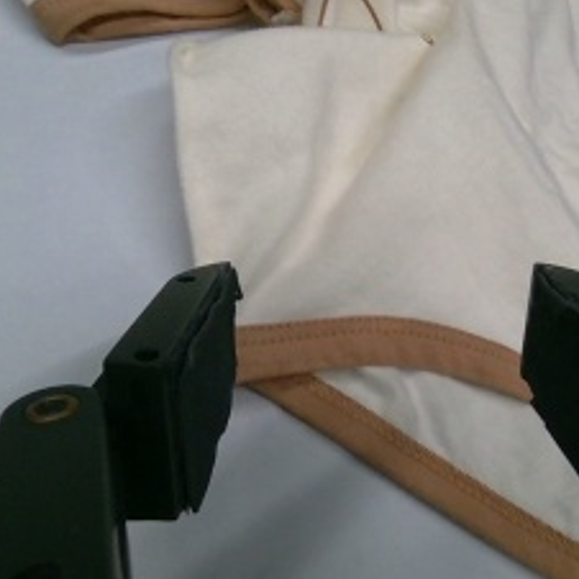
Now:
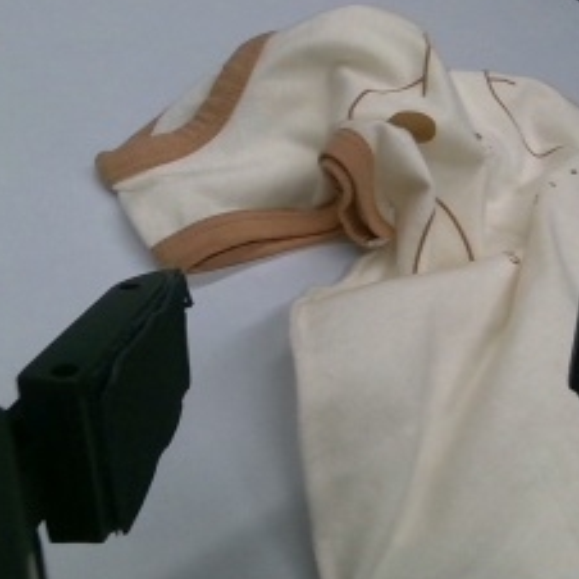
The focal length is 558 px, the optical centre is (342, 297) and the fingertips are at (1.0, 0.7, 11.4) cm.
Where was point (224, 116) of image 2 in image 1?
out of view
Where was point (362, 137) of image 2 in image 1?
out of view
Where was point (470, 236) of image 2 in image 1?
[379, 11]
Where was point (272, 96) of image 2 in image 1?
out of view
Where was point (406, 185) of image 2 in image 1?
out of view
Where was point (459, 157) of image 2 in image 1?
out of view
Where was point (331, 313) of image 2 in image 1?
[217, 49]
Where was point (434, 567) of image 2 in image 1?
[322, 281]
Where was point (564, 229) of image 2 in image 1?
[484, 19]
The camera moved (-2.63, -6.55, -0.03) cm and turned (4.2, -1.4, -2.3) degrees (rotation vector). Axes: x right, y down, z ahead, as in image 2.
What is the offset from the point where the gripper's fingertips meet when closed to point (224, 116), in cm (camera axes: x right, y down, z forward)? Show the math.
In image 1: out of view, so can't triangulate
Depth by eye: about 20.2 cm
Right of the camera = (x - centre x) * depth / focal length = (224 - 342) * 20.2 / 558 = -4.3 cm
Down from the camera = (y - centre y) * depth / focal length = (116 - 297) * 20.2 / 558 = -6.6 cm
Offset = (right, down, depth) - fingertips = (-4.3, -6.6, 20.2) - (1.0, 0.7, 11.4) = (-5.3, -7.3, 8.8) cm
If I closed now, would that point be between the fingertips? no
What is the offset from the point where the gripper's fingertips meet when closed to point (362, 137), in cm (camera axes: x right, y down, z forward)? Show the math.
In image 1: out of view, so can't triangulate
Depth by eye: about 18.3 cm
Right of the camera = (x - centre x) * depth / focal length = (362 - 342) * 18.3 / 558 = 0.7 cm
Down from the camera = (y - centre y) * depth / focal length = (137 - 297) * 18.3 / 558 = -5.2 cm
Offset = (right, down, depth) - fingertips = (0.7, -5.2, 18.3) - (1.0, 0.7, 11.4) = (-0.3, -5.9, 6.9) cm
If I closed now, would that point be between the fingertips? no
